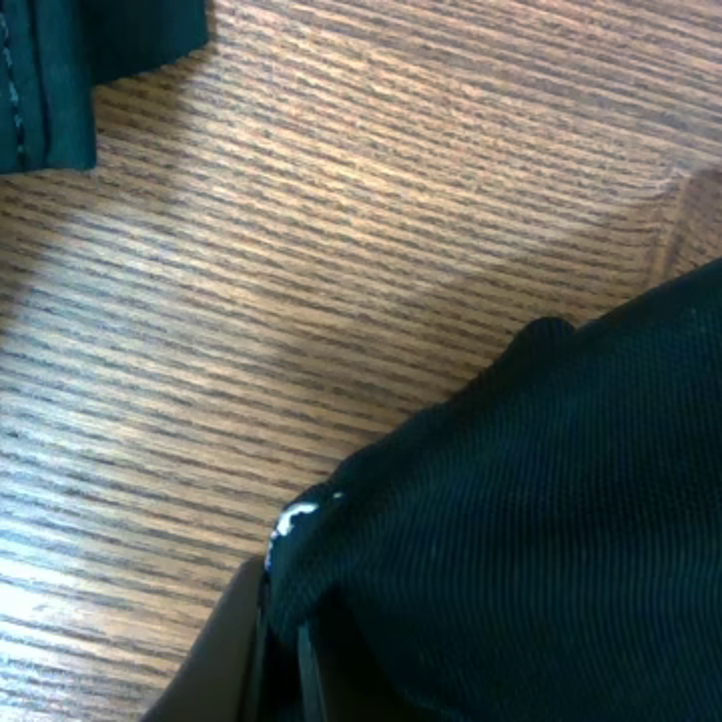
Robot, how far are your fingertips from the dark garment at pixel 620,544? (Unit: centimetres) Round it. 5 cm
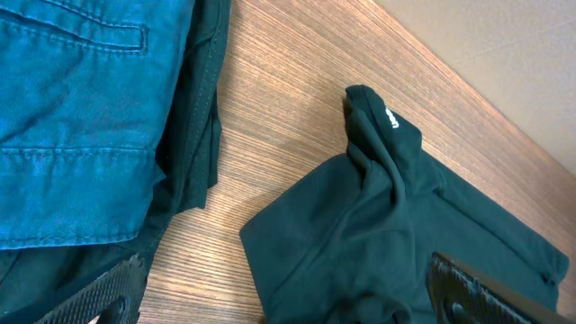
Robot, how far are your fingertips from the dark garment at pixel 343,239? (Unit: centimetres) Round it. 18 cm
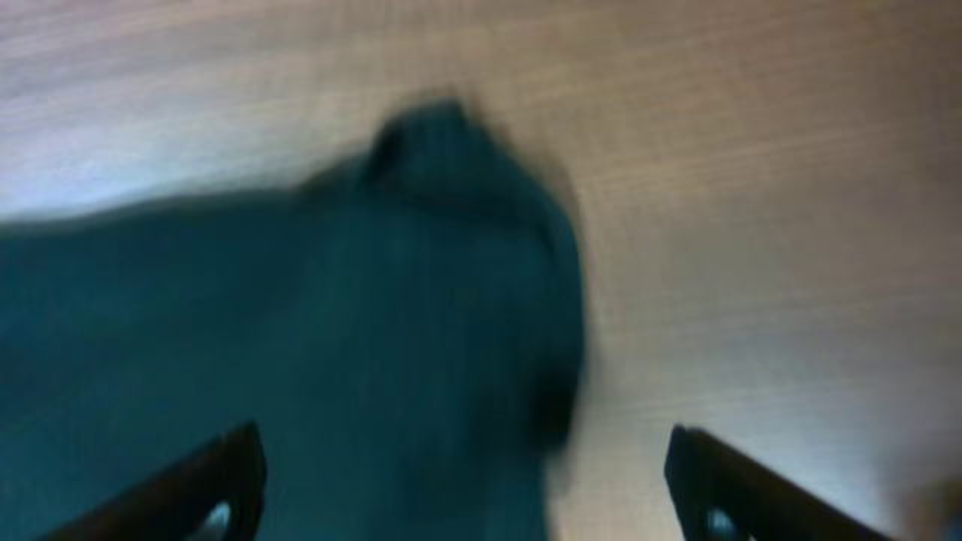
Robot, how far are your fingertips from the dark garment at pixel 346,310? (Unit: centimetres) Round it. 8 cm
